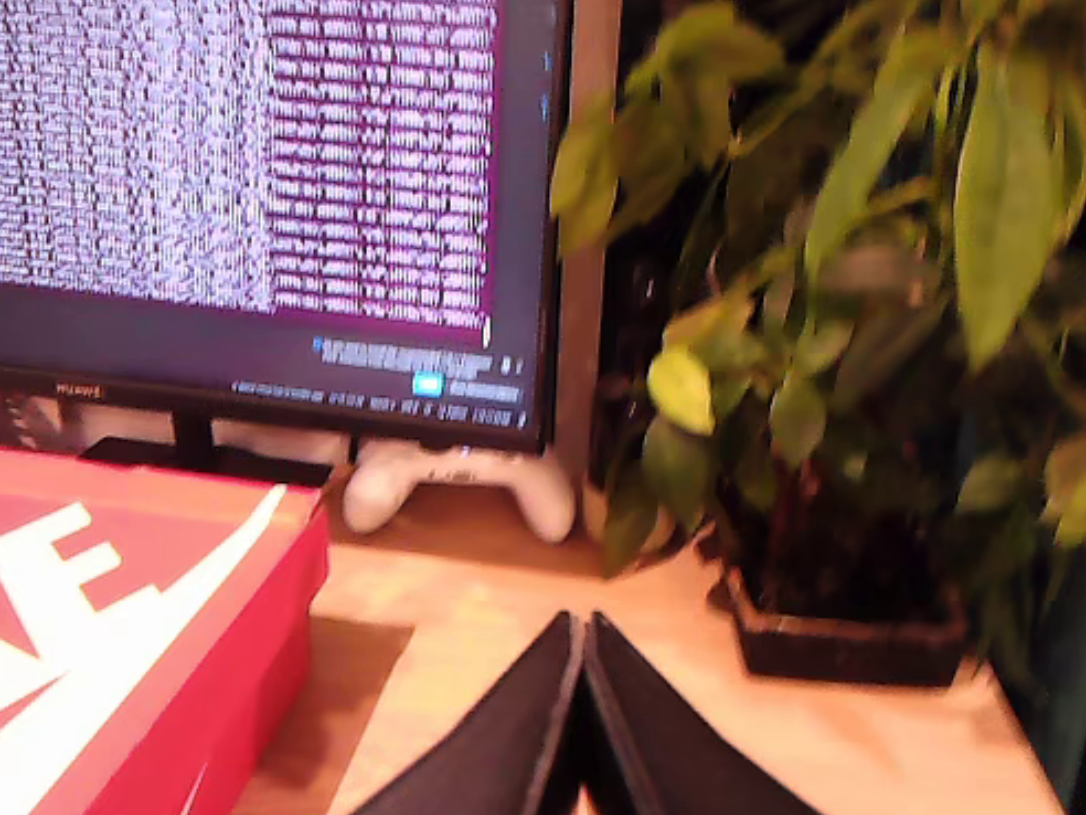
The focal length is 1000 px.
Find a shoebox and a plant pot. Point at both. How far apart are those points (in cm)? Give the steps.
Shoebox: pixel (47, 643), depth ≈ 39.4 cm
Plant pot: pixel (853, 634), depth ≈ 53.7 cm
Gap in the image plane ≈ 35.7 cm
Depth gap = 53.7 - 39.4 = 14.3 cm
Straight-line distance = √(gap in the image plane² + depth gap²) = √(35.7² + 14.3²) = 38.5 cm
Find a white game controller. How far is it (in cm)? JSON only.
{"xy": [539, 493], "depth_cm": 67.8}
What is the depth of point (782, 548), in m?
0.599
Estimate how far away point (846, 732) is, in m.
0.524
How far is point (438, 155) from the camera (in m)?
0.505
